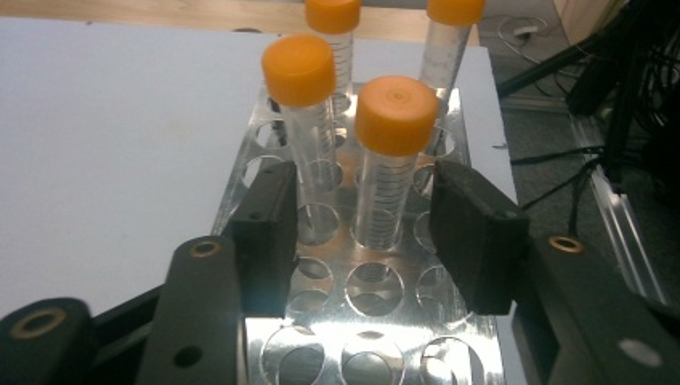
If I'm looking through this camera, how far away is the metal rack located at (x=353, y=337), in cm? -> roughly 10.7 cm
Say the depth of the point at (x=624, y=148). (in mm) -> roughly 1085 mm
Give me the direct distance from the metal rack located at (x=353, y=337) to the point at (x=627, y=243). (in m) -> roughly 1.188 m
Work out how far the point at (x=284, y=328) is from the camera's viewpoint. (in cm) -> roughly 10.9 cm
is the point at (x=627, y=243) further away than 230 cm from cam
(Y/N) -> N
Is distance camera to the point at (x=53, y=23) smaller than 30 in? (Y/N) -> Y
